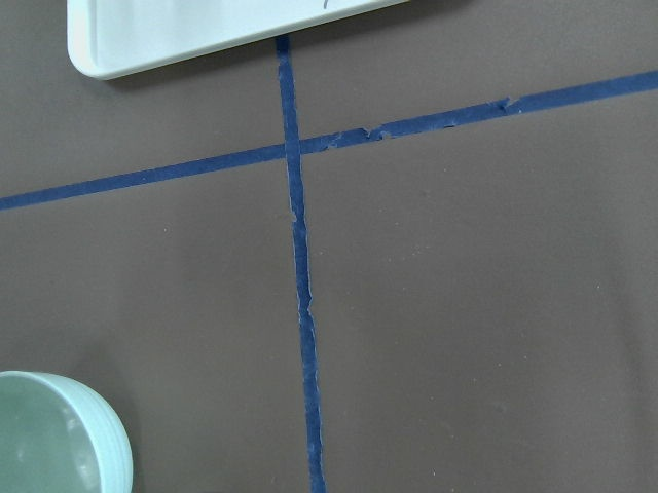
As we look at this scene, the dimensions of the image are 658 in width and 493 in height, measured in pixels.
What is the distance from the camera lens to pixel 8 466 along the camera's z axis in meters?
0.33

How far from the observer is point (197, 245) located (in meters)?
0.32

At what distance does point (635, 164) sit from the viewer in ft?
0.82

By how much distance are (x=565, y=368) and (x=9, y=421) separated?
14.10 inches

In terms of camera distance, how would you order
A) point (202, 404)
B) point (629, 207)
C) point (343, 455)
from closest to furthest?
point (629, 207), point (343, 455), point (202, 404)

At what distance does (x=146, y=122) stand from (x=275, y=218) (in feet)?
0.41

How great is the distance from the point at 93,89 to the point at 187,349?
0.21 meters

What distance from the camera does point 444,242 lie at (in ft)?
0.91

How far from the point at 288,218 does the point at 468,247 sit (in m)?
0.11

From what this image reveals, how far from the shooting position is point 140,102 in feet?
1.14

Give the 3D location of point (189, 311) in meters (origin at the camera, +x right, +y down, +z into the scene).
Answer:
(-0.095, 0.045, 0.321)

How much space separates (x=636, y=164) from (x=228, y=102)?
0.25 meters

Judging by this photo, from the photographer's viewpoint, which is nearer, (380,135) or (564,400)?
(564,400)

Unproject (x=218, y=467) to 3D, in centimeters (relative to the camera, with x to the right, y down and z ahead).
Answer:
(-7.2, 14.3, 30.5)

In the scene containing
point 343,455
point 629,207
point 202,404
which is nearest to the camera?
point 629,207

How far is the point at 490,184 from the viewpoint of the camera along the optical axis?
0.892ft

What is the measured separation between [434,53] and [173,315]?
0.24 metres

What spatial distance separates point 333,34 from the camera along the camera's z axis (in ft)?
1.01

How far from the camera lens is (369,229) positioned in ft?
0.95

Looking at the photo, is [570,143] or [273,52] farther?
[273,52]

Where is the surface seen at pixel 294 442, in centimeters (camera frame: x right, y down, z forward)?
(-2.2, 12.1, 29.2)

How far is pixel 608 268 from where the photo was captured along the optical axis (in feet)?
0.82

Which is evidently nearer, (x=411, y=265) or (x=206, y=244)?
(x=411, y=265)
